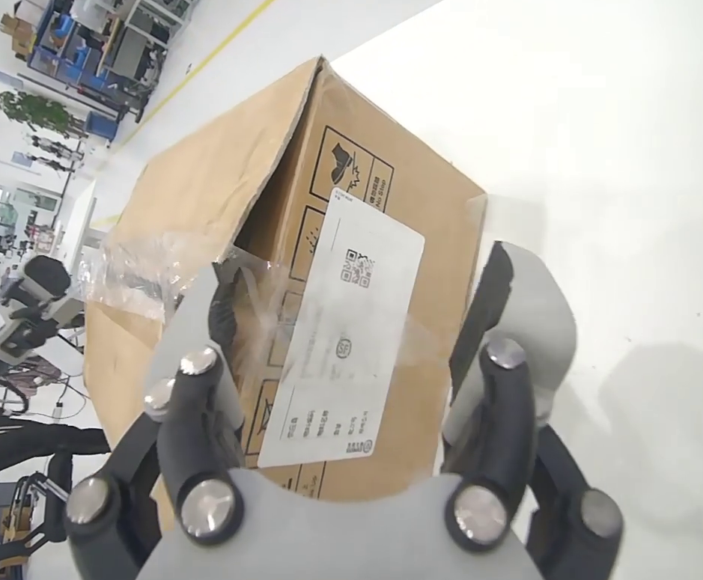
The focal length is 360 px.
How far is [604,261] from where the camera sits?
19.8 centimetres

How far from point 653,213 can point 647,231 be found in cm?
1.0

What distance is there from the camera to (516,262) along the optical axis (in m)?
0.09

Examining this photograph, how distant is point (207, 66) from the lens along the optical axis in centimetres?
304.0

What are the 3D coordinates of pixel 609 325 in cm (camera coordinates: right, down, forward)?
(14.0, 2.0, 19.2)

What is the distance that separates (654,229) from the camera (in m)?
0.18

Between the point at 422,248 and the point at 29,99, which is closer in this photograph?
the point at 422,248

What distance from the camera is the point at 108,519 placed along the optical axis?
0.07 metres

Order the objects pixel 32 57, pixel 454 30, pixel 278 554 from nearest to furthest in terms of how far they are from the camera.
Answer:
pixel 278 554 < pixel 454 30 < pixel 32 57

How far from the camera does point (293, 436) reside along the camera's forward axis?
17.3 cm

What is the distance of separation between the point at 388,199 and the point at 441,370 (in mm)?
119

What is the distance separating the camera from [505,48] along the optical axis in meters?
0.26

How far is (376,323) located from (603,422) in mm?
131

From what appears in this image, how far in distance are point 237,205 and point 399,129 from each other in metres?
0.10

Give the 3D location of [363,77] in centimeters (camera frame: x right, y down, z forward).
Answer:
(1.1, -24.2, 39.1)

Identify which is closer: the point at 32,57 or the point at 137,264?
the point at 137,264

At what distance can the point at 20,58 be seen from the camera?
4.47 meters

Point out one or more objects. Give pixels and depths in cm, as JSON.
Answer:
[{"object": "cardboard box", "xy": [209, 199], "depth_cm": 17.4}, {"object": "white label", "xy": [342, 332], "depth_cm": 18.3}]
